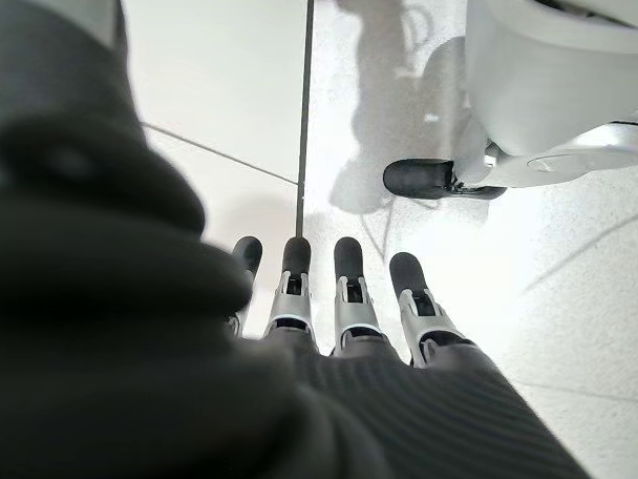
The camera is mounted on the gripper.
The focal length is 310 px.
Checking the spot at pixel (235, 173) against the spot at pixel (156, 58), the one with less depth is the spot at pixel (156, 58).
Checking the spot at pixel (408, 68) against the spot at pixel (226, 168), the one with less depth is the spot at pixel (226, 168).
Checking the spot at pixel (278, 144) against the spot at pixel (245, 14), the one with less depth is the spot at pixel (245, 14).
The distance from the camera to the spot at pixel (256, 128) is 380 mm.
A string stretched from the spot at pixel (256, 128) to the spot at pixel (408, 68) would measure 314 mm.
distance from the spot at pixel (235, 173) to the spot at pixel (156, 58) is roughly 132 mm
The segment joining the spot at pixel (278, 144) and the spot at pixel (226, 168) has a length of 134 mm.
